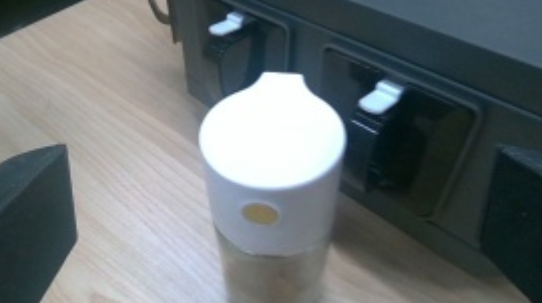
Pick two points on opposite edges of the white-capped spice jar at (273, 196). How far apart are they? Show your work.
Real span ≈ 5.8 cm
Edge pixels: (207, 196), (336, 196)
Apparent span = 336 − 207 = 129 px
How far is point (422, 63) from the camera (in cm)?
21.7
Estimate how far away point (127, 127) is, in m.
0.406
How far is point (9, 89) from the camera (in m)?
0.459
